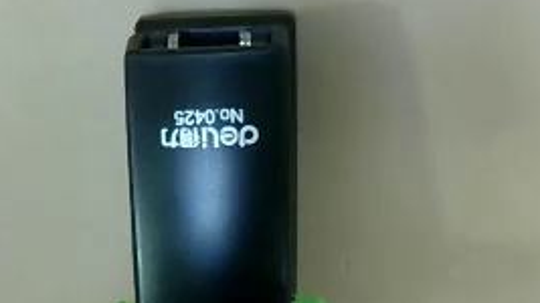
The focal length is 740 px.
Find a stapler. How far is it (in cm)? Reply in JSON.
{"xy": [211, 255], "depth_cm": 12.3}
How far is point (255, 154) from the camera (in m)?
0.12
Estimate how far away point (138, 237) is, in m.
0.12
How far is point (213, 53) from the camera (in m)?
0.12
